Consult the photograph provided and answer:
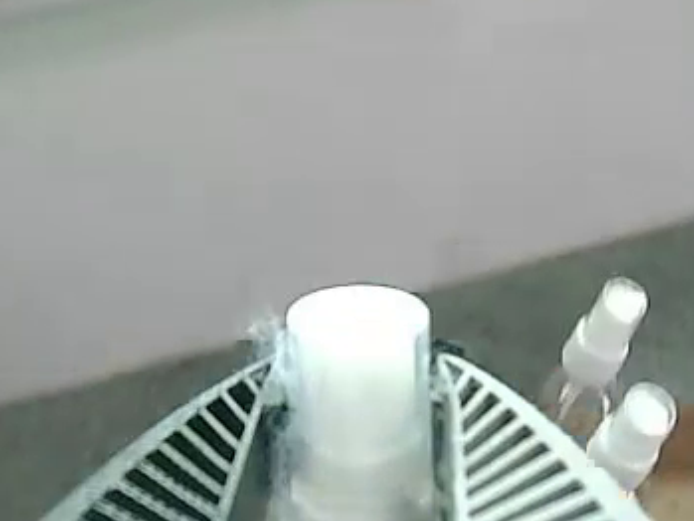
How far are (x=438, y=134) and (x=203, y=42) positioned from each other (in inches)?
5.85

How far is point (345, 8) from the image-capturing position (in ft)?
1.540

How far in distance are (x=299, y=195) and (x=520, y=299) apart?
0.157 m

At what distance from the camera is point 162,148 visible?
1.602ft

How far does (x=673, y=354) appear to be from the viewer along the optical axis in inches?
20.41

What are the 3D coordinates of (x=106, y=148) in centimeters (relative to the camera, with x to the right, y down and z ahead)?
(-13.0, -6.0, 48.0)

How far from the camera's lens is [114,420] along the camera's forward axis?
1.760ft

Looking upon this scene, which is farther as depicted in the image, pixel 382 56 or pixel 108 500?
pixel 382 56

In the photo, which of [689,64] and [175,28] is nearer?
[175,28]

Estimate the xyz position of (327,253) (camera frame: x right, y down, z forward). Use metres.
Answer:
(-0.012, -0.004, 0.554)

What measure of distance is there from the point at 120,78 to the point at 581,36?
0.258 metres

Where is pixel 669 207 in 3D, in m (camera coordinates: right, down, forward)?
(0.213, -0.035, 0.600)

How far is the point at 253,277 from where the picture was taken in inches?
21.68

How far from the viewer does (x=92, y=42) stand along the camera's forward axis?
44.6cm

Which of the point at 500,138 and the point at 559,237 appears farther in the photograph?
the point at 559,237

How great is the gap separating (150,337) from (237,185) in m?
0.117

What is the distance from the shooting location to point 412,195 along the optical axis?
0.546m

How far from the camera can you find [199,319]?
21.97 inches

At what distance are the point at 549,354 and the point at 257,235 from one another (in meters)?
0.186

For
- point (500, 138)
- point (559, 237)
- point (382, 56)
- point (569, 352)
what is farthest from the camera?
point (559, 237)

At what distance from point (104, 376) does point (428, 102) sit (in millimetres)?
264

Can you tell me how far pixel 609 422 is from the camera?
321 millimetres

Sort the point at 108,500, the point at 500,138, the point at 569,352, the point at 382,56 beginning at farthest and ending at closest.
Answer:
1. the point at 500,138
2. the point at 382,56
3. the point at 569,352
4. the point at 108,500
